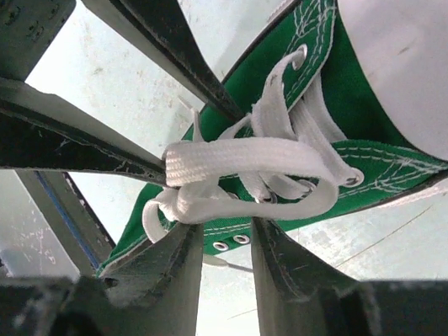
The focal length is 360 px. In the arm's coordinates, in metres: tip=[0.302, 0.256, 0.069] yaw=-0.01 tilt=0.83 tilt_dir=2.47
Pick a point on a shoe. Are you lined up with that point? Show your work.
Shoe: pixel (403, 75)
Going straight down, the gripper lands at: (303, 167)
Error right in the image ~ 0.054 m
Error up in the image ~ 0.059 m
Image right, in the arm's axes = (cos(yaw), sin(yaw)) = (cos(-0.01), sin(-0.01)) = (1.000, -0.010)
Image up, in the arm's axes = (-sin(yaw), cos(yaw)) = (0.010, 1.000)
Move = error right * image right + error up * image up = 0.054 * (1.000, -0.010) + 0.059 * (0.010, 1.000) = (0.055, 0.058) m
Target = tip + move = (0.302, 0.256) + (0.055, 0.058) = (0.357, 0.314) m
Length of the move = sqrt(0.055**2 + 0.058**2) = 0.080 m
Lined up (within 0.02 m)? 0.080 >= 0.02, so no
